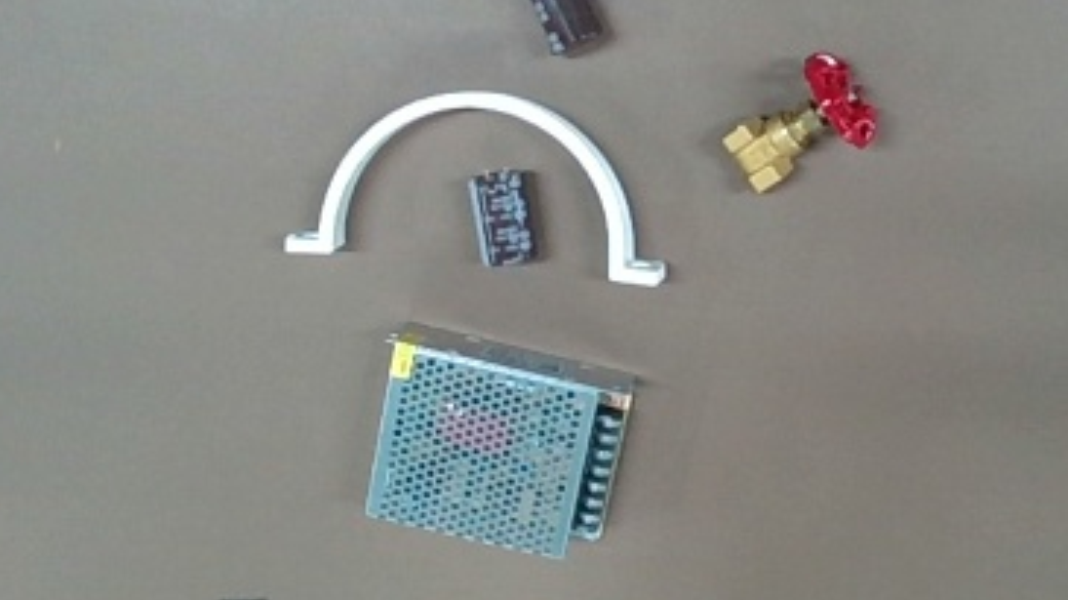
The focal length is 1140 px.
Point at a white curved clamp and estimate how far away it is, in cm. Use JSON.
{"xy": [627, 270], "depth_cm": 58.8}
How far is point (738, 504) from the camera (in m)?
0.630
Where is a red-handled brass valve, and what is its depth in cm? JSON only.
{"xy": [765, 141], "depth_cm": 57.1}
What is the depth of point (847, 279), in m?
0.606
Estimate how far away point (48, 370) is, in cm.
63.6
